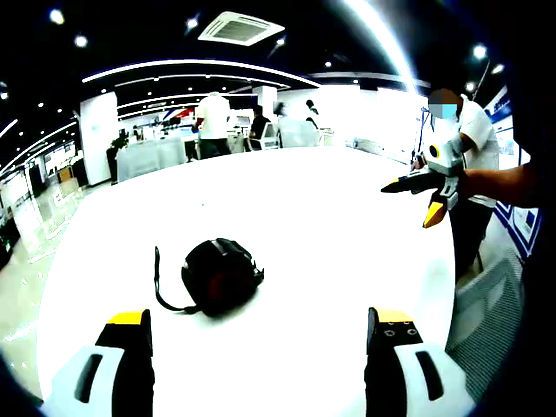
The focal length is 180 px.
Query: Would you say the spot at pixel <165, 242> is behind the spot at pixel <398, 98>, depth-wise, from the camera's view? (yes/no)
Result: No
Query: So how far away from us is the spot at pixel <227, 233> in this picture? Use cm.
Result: 36.2 centimeters
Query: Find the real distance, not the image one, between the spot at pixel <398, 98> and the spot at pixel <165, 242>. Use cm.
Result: 620.2 centimeters
